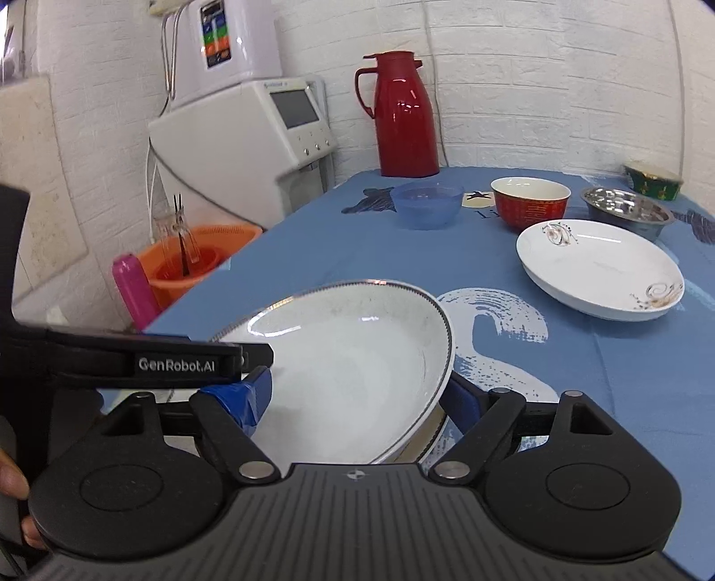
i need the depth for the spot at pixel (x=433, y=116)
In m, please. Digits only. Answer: 0.715
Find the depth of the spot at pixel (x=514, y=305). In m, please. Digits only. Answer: 0.263
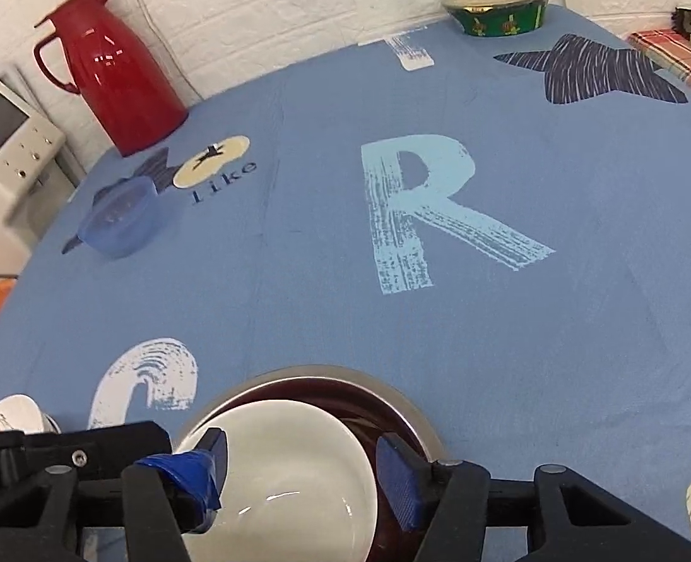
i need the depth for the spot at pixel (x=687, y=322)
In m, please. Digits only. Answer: 0.215
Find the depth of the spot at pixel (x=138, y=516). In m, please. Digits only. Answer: 0.066
